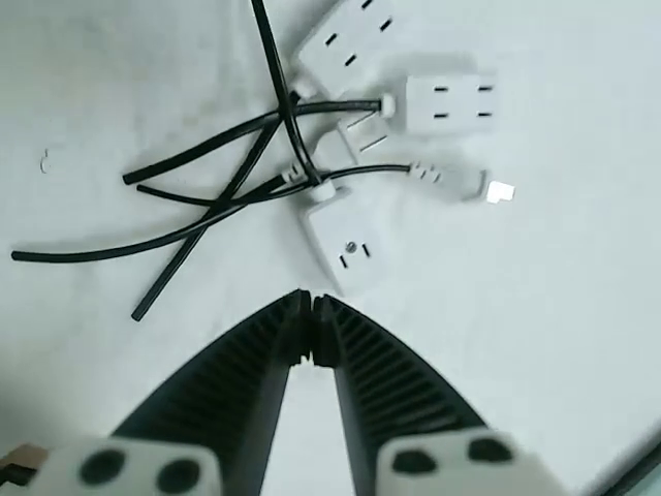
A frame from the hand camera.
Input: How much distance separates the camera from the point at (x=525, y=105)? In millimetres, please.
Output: 255
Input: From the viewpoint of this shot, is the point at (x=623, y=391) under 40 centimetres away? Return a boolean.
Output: True
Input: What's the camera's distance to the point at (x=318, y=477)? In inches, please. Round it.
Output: 11
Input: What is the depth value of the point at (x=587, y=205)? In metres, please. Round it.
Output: 0.27
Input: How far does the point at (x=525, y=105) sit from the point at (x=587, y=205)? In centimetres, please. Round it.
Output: 7
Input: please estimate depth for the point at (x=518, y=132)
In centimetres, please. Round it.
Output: 26
